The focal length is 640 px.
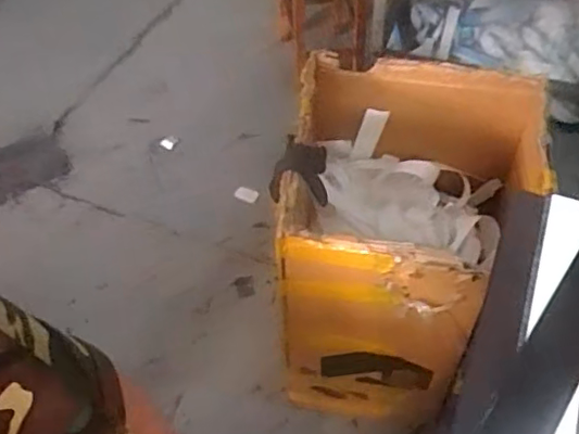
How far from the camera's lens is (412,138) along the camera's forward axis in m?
1.302

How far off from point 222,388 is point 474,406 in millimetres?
565

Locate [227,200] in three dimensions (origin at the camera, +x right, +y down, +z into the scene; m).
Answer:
(-0.178, -0.049, 1.869)

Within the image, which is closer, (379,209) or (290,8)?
(379,209)

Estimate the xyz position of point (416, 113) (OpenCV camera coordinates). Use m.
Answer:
(0.250, -0.204, 1.250)

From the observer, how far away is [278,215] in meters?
0.940

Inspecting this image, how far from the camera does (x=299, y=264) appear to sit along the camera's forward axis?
39.28 inches

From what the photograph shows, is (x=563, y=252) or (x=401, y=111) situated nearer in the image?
(x=563, y=252)

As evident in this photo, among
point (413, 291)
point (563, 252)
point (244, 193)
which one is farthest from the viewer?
point (244, 193)

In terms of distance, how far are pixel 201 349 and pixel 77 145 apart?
0.921 m

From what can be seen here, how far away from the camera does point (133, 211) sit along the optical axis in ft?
6.144

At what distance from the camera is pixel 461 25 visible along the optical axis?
1934 mm

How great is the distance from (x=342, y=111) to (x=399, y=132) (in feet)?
0.418

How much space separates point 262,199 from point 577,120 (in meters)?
0.972

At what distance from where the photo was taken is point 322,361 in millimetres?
1265

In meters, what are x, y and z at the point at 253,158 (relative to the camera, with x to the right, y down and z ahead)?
(-0.108, -0.176, 1.957)

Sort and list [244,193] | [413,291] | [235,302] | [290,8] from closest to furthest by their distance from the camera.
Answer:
[413,291]
[235,302]
[244,193]
[290,8]

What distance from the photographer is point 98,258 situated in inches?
69.92

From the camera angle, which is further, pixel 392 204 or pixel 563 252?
pixel 392 204

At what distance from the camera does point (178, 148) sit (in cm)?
202.6

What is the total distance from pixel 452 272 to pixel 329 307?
23.8 centimetres

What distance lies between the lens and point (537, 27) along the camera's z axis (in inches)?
72.39

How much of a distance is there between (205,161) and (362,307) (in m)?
1.068
